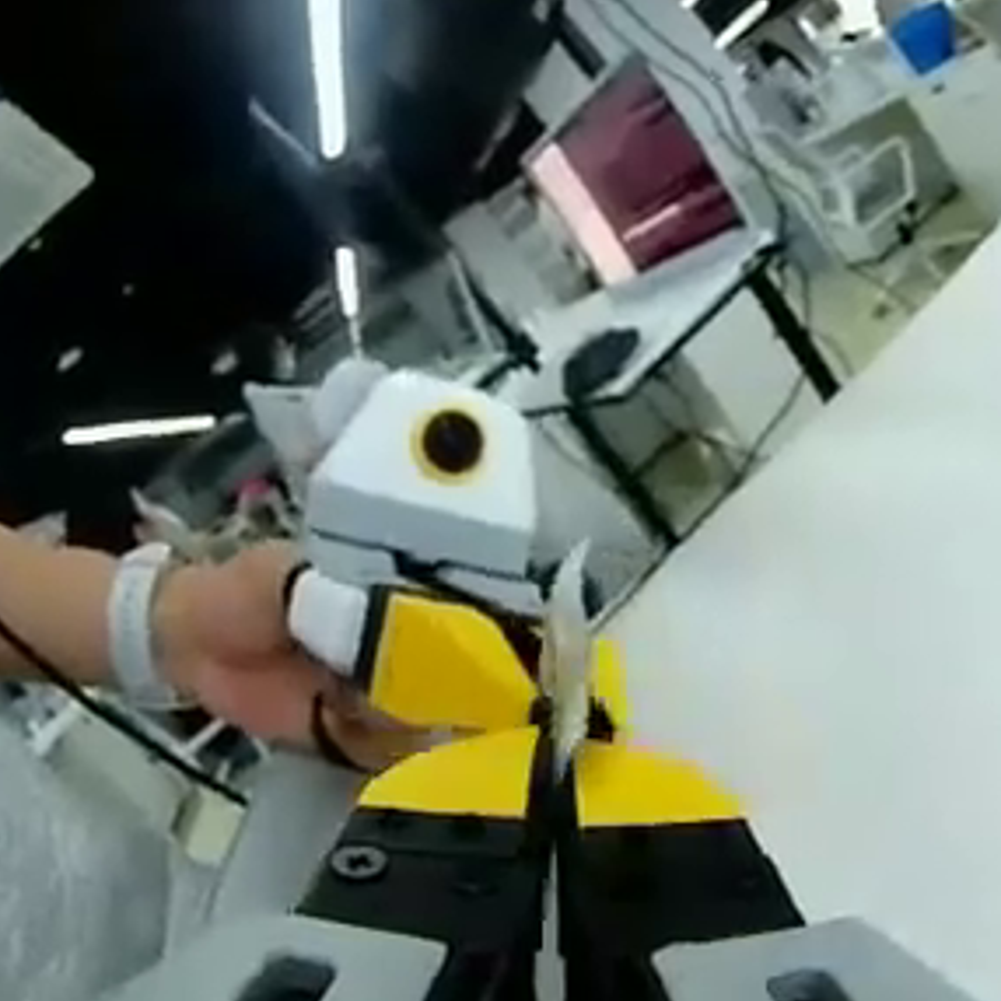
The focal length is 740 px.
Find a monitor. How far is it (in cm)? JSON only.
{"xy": [631, 183], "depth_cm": 82.4}
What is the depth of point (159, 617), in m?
0.270
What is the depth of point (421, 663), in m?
0.140
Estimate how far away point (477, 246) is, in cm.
462.1
